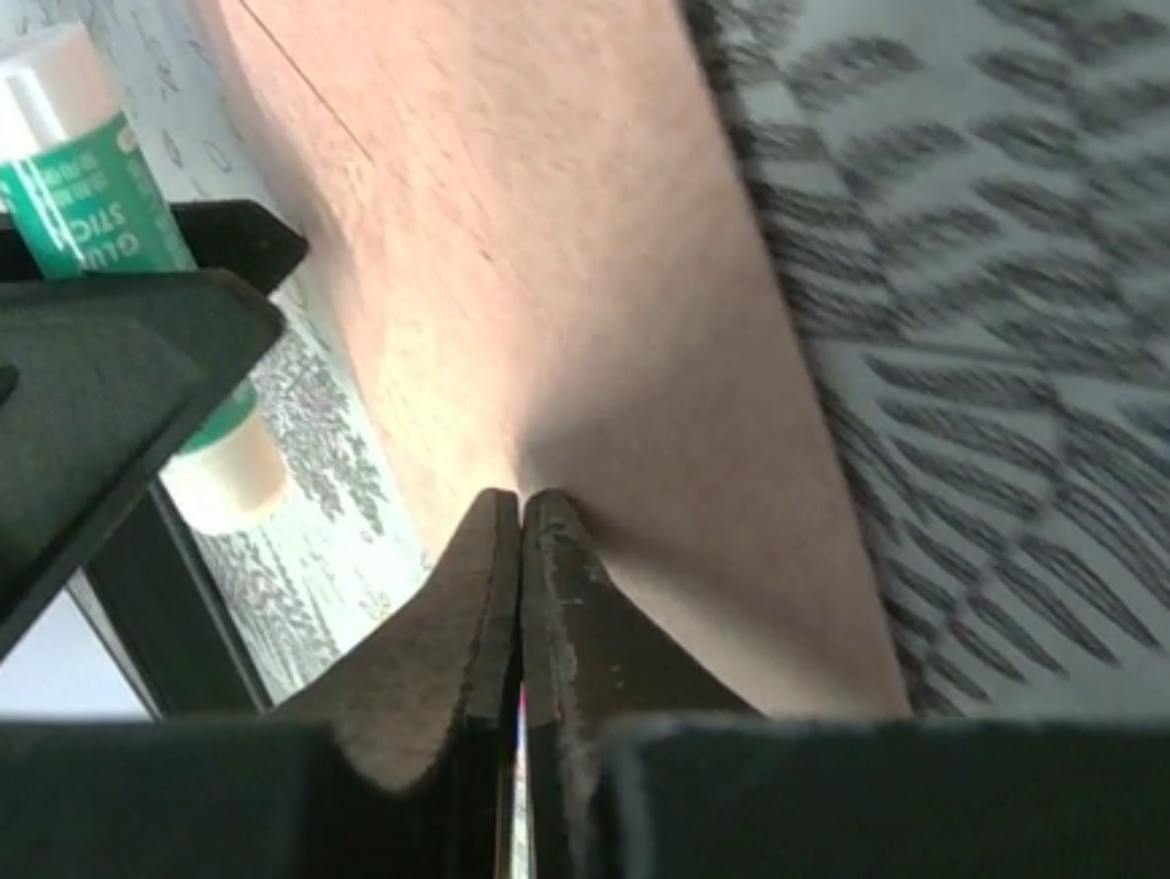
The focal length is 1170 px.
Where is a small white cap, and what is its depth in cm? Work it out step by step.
Location: (230, 478)
Endpoints: (179, 512), (279, 453)
Span in the image = √((279 − 179)² + (512 − 453)²) = 116 px
Physical span ≈ 1.7 cm
Distance = focal length × physical span ÷ span in the image = 1170 × 1.7 ÷ 116 = 17.1 cm
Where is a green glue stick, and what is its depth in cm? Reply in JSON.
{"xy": [31, 93], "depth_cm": 14.4}
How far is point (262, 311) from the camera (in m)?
0.157
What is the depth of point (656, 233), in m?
0.104
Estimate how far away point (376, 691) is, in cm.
8.1
